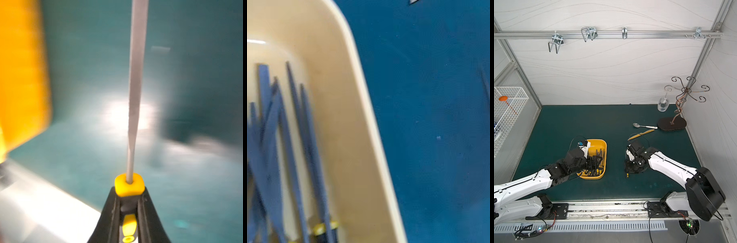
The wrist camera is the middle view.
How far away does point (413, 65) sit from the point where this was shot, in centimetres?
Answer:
28.3 centimetres
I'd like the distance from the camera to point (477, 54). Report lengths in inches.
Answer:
13.6 inches
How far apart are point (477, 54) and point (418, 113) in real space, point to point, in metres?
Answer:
0.139 metres
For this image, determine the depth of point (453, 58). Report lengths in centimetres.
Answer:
31.8 centimetres
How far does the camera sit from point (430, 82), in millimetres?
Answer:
288 millimetres
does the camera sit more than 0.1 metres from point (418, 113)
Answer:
Yes
